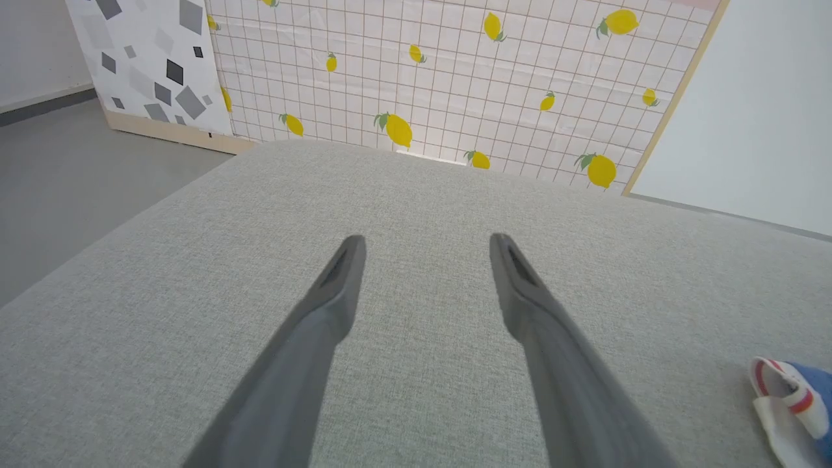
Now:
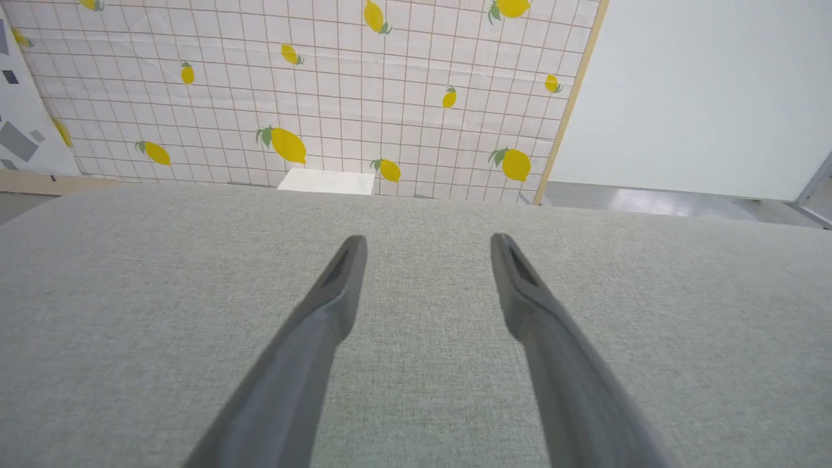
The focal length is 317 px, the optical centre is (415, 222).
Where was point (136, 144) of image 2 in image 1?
[280, 116]
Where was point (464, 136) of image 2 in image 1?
[555, 138]
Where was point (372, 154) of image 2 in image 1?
[468, 145]
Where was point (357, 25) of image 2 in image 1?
[476, 33]
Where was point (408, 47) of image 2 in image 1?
[517, 54]
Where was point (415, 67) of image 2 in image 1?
[521, 72]
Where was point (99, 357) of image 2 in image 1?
[353, 224]
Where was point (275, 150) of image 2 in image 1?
[387, 133]
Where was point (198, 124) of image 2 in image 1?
[330, 105]
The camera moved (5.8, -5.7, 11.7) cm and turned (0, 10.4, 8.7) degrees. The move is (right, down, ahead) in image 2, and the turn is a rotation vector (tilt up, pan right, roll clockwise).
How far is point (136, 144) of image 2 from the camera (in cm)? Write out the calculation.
Same point in image 1: (280, 116)
Lens distortion: too large to triangulate
Depth by eye: about 76.2 cm
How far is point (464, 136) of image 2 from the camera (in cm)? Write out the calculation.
Same point in image 1: (555, 138)
Lens distortion: small
Corrected for the turn = (555, 138) rotated by (0, -10.4, -8.7) degrees = (478, 128)
Shift in x = 478 - 464 = 14 px
Pixels from centre = 478 - 415 = 63 px
Depth = (focal length * move right - pixels from centre * move ahead) / shift = (317 * 5.8 - 63 * 11.7) / 14 = (1838.6 - 737.1) / 14 = 1101.5 / 14 = 78.7 cm
